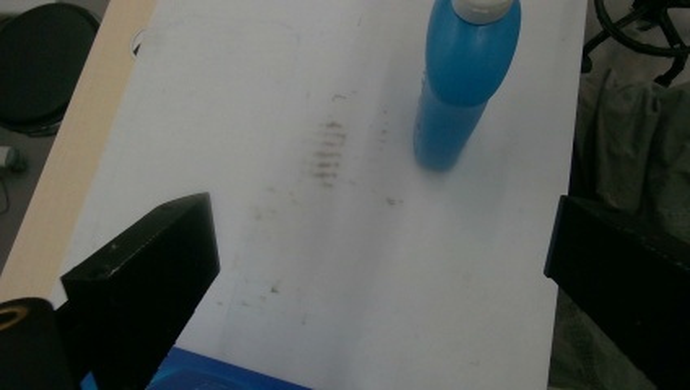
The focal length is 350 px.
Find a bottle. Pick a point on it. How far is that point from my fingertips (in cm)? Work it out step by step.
Where the fingertips would meet: pixel (375, 218), depth ~ 11.4 cm
Bottle: pixel (472, 33), depth ~ 19.4 cm
Forward = object depth - fingertip depth = 19.4 - 11.4 = 8.0 cm
Right of the fingertips ~ 6.1 cm
Down from the fingertips ~ -9.7 cm
Straight-line distance = sqrt(forward**2 + right**2 + down**2) = sqrt(8.0**2 + 6.1**2 + (-9.7)**2) = 14.0 cm
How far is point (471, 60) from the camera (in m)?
0.200
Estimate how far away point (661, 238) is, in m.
0.066
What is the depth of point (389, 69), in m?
0.387
